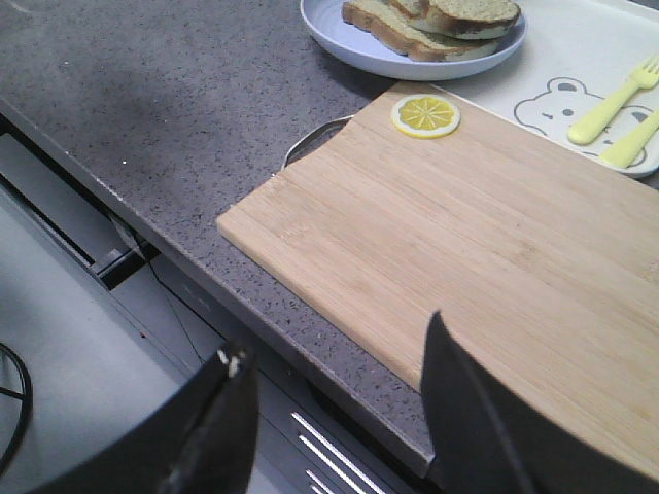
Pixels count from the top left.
[request] If the end effector travels 46 cm straight along where it's pointed, does it stop short of the wooden cutting board at (x=486, y=225)? Yes or no?
[reply] No
[request] How far from the camera would you say the bread at (x=463, y=20) is? A rough figure will do.
[reply] Approximately 45 cm
[request] how to center the jaws on the bread at (x=463, y=20)? left or right, up or down, how much
A rough figure will do.
[reply] Right by 11 cm, then up by 9 cm
[request] Move the jaws to point at the lemon slice at (x=422, y=115): how far each way? A rough figure will do.
[reply] Right by 8 cm, then up by 1 cm
[request] how far ahead along the gripper direction is the lemon slice at (x=422, y=115)
A rough figure will do.
[reply] Approximately 35 cm
